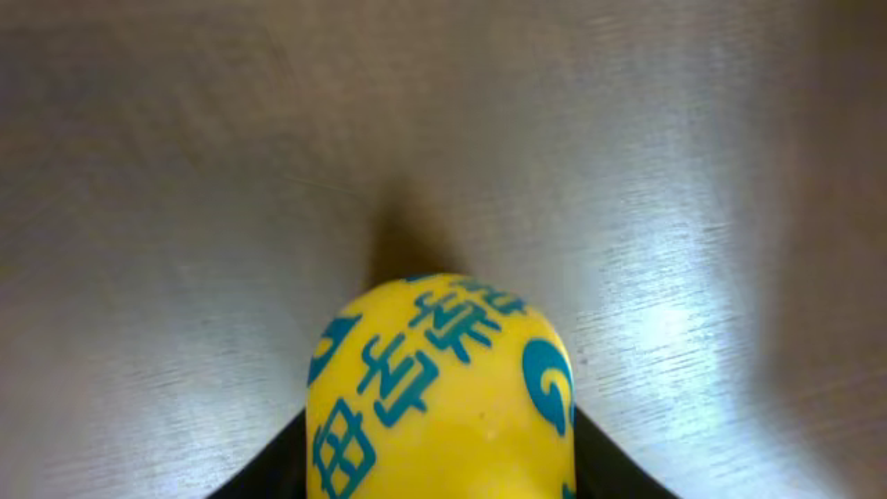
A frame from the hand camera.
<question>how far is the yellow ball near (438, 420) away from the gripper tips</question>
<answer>Roughly 1.6 in.</answer>
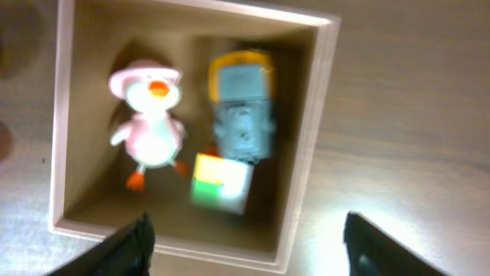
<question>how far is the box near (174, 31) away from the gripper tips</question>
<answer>Roughly 9.5 in.</answer>
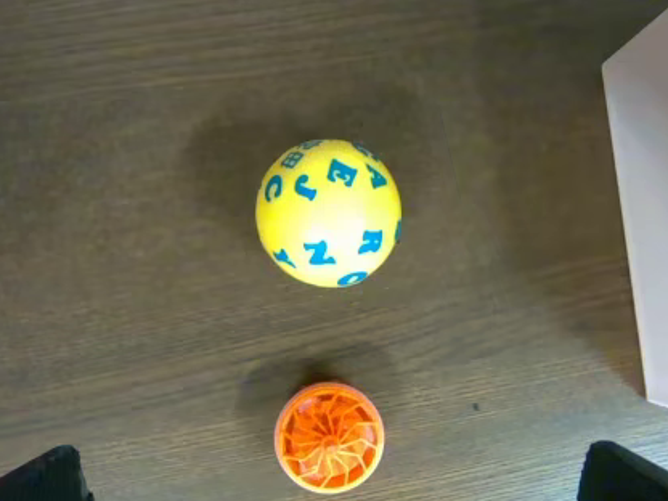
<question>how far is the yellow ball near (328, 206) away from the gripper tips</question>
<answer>Roughly 5.3 in.</answer>
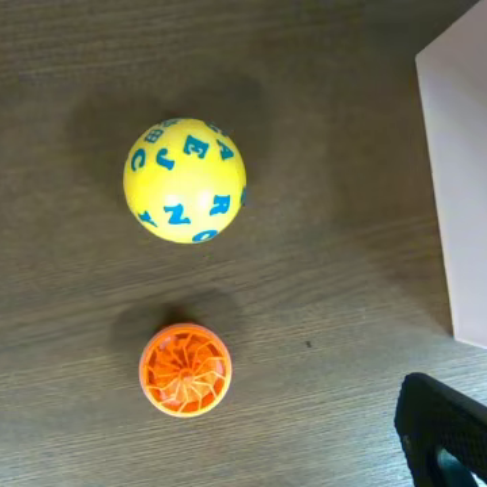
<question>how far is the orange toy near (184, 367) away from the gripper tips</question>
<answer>Roughly 5.9 in.</answer>
